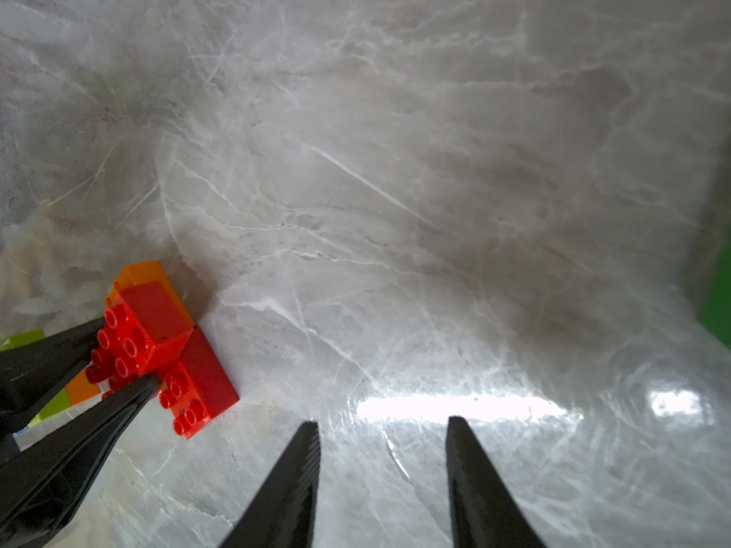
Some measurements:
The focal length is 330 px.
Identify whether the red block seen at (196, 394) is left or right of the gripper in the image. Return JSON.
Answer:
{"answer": "left"}
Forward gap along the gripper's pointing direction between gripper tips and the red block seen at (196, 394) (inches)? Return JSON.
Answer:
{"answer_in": 2.6}
